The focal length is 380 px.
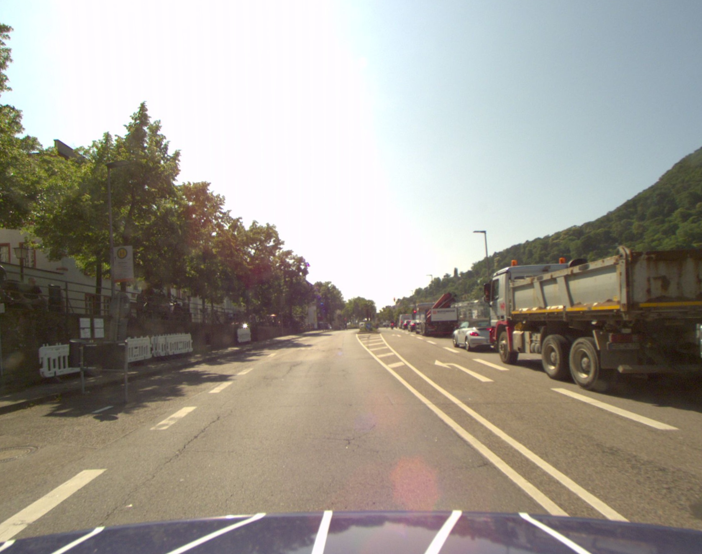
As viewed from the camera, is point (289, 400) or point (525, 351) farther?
point (525, 351)

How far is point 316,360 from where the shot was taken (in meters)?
15.7

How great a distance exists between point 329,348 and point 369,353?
3.94 m

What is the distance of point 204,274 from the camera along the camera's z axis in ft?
72.1

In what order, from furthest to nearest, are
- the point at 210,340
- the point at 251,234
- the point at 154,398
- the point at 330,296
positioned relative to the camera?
1. the point at 330,296
2. the point at 251,234
3. the point at 210,340
4. the point at 154,398

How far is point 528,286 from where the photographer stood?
10.3 metres

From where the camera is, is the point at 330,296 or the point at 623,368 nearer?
the point at 623,368

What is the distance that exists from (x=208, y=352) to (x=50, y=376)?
9.90 meters

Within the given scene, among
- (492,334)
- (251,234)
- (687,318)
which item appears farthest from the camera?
(251,234)

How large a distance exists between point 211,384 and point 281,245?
22920 millimetres

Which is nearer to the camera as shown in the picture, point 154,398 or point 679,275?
point 679,275

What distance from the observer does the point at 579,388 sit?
784cm

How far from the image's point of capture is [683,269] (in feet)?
21.1

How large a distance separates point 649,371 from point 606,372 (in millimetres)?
1114

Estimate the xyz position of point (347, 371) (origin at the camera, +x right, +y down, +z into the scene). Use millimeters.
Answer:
(-163, 3173, 12577)

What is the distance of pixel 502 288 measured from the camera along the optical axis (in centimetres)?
1252

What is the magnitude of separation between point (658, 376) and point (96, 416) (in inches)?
405

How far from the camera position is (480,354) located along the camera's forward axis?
56.2 feet

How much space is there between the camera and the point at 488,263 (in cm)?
2652

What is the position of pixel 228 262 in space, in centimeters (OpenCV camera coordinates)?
(-774, -86, 2355)

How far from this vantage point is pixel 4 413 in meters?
6.76

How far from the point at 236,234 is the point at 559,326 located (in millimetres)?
25141

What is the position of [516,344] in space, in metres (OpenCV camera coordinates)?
(4.84, 2.02, 11.42)
